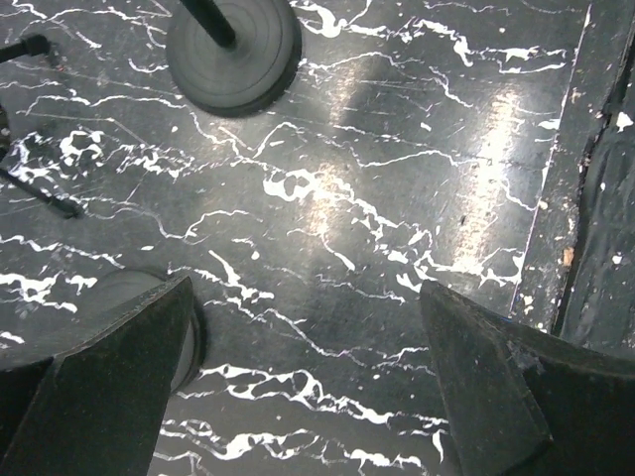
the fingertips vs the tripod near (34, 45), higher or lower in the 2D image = lower
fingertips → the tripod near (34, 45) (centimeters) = 35.0
